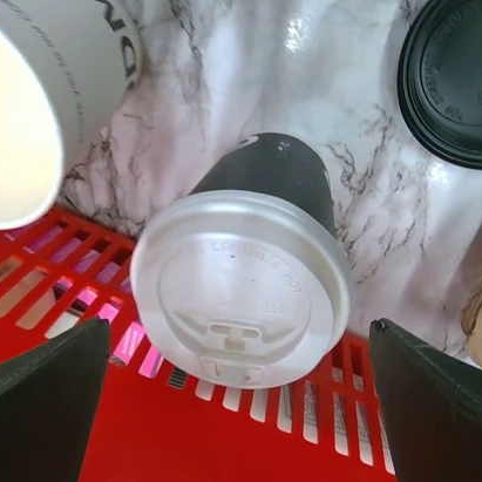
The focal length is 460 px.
Determine the physical width of the white lid @ column 243, row 286. Tell me briefly.
Around 85 mm, I'd say.
Find the depth of the white lid @ column 243, row 286. Tell me briefly.
170 mm from the camera.
